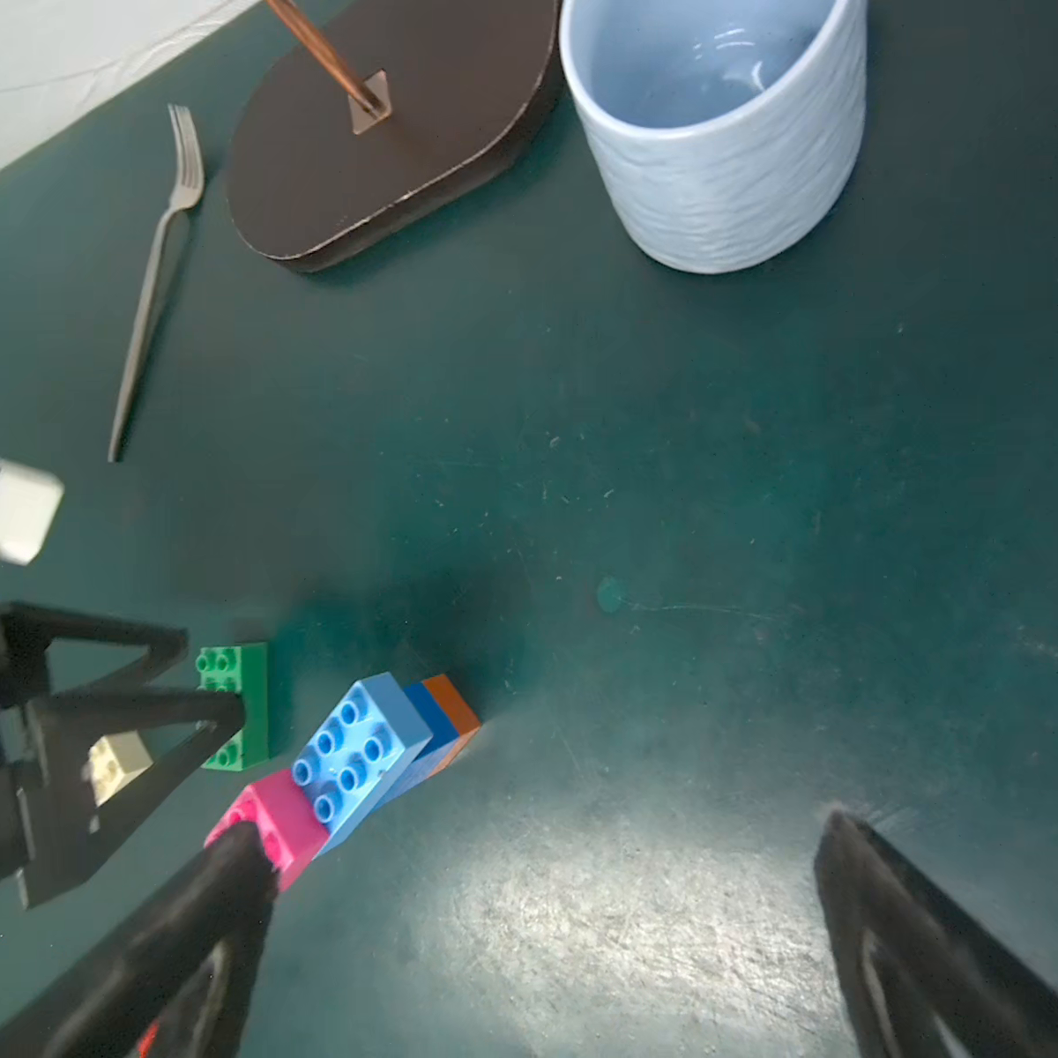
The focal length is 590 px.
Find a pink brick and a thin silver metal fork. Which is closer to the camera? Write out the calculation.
Pink brick: pixel (272, 802), depth ≈ 23.0 cm
Thin silver metal fork: pixel (190, 170), depth ≈ 41.5 cm
Compare the depths: 23.0 < 41.5
Answer: pink brick
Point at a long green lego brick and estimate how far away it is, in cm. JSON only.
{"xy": [231, 666], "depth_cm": 33.9}
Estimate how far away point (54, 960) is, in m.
0.415
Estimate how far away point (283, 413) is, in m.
0.368
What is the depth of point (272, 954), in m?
0.336
